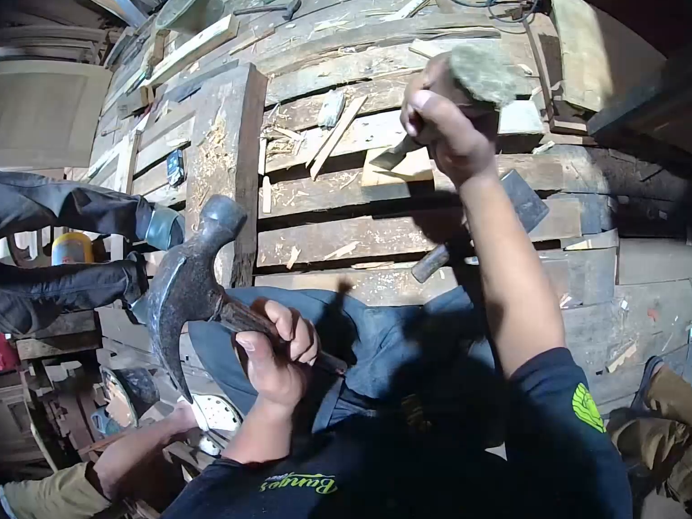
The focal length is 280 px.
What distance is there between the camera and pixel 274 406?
0.25m

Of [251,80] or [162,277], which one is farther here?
[251,80]

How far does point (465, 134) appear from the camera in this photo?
164mm

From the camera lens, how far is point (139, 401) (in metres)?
0.67

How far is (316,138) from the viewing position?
514mm

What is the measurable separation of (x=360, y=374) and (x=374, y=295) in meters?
0.15

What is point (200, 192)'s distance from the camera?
50.8 centimetres

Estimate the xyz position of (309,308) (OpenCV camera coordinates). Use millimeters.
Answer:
(-65, 86, 485)

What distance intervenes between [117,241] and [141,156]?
30.4cm

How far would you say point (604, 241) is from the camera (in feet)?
1.38

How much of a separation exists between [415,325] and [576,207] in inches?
14.91

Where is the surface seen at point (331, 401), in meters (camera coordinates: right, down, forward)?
(-0.024, 0.235, 0.419)

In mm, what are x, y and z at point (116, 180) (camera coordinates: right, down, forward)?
(-841, -291, 729)

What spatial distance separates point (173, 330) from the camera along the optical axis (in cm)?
12.9

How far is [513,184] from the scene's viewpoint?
0.39m

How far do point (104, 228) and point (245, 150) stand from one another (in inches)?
15.35

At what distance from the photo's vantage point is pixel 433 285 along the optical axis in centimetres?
47.4

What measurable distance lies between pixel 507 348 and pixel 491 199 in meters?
0.17

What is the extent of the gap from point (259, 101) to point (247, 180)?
18.9cm
